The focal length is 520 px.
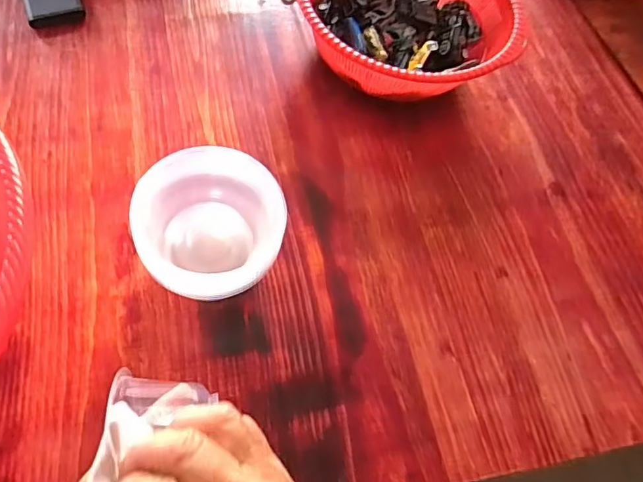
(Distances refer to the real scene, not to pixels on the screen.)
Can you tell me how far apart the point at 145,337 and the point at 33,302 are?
10.0cm

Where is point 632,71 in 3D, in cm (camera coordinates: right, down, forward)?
(38.5, -21.7, 68.7)

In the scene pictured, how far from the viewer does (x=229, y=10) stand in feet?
1.974

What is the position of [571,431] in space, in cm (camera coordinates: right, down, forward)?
(19.9, 15.1, 46.9)

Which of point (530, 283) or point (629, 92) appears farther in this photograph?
point (629, 92)

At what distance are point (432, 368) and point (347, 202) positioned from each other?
0.168 metres

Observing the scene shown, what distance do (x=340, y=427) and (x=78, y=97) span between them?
1.340 ft

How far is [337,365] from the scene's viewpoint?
45.1 cm

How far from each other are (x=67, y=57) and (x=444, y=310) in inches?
18.55

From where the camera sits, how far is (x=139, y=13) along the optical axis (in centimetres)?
57.8

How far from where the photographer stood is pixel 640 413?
487 mm

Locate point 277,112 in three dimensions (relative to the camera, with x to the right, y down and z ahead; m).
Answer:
(-0.050, -0.140, 0.551)

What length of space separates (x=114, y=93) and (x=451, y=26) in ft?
1.226

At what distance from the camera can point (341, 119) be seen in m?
0.561

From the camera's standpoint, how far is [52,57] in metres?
0.527

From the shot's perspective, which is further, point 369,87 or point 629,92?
point 629,92

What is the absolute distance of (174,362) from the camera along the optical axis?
42.4 cm

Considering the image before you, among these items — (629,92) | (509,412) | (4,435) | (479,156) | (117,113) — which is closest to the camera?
(4,435)

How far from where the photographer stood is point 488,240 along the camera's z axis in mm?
531

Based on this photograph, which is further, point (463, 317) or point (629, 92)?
point (629, 92)

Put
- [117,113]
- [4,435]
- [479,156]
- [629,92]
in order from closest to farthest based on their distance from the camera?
[4,435]
[117,113]
[479,156]
[629,92]

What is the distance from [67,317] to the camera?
419mm

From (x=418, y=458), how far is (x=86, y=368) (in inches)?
10.59
